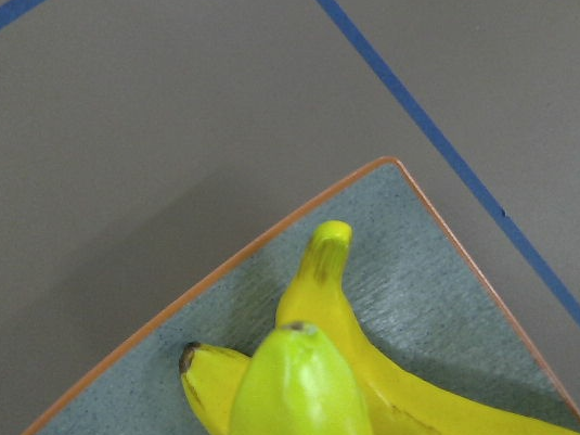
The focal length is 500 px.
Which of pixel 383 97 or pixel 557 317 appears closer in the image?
pixel 383 97

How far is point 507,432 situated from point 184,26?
0.870ft

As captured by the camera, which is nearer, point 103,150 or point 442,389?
point 442,389

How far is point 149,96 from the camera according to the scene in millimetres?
276

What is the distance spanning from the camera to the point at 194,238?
0.908ft

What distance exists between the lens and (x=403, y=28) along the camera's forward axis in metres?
0.322

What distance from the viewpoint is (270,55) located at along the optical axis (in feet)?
0.974

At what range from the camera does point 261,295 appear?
0.232 meters

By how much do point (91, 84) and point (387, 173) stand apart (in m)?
0.165

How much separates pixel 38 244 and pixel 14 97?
79 mm

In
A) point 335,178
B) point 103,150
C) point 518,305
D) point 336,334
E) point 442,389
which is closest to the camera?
point 336,334

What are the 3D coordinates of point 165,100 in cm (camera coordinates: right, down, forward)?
(-7.0, -6.5, 27.9)

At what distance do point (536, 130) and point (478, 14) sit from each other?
0.282ft

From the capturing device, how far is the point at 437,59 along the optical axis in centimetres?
32.6

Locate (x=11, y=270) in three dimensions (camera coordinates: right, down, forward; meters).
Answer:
(-0.142, 0.027, 0.252)

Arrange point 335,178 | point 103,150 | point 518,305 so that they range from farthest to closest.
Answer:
point 518,305 > point 335,178 > point 103,150

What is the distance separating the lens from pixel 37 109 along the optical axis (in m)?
0.261

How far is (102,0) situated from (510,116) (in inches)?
10.32

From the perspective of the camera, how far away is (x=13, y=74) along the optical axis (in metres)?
0.259

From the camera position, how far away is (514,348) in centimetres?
25.6

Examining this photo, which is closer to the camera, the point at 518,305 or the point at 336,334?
the point at 336,334

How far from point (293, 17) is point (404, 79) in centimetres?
7.9

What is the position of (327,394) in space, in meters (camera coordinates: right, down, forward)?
(0.010, 0.047, 0.135)
